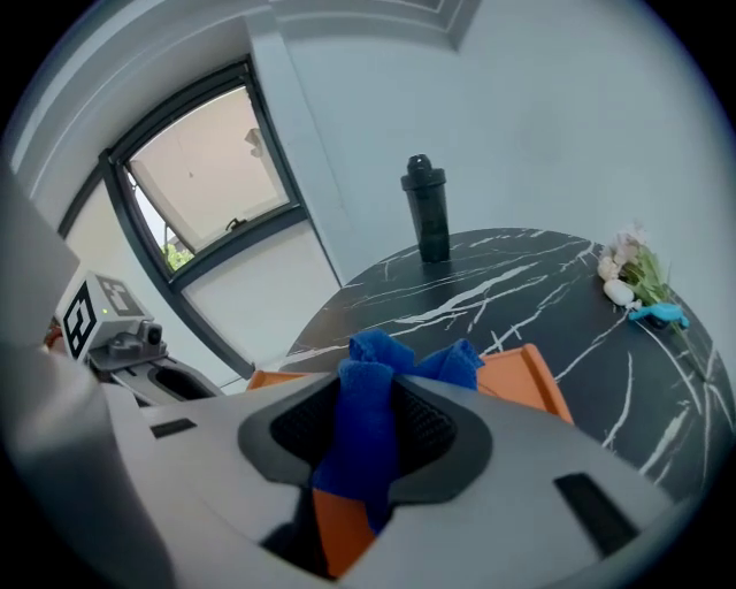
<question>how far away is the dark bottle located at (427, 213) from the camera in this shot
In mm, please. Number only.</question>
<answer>319</answer>
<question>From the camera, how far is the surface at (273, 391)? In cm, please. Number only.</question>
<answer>7.2</answer>
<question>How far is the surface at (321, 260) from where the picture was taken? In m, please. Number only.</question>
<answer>0.975</answer>
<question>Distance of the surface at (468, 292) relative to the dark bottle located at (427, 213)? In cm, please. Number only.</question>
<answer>17.4</answer>
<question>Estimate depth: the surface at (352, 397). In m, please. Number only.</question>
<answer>0.090</answer>
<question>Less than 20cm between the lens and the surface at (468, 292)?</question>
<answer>No</answer>
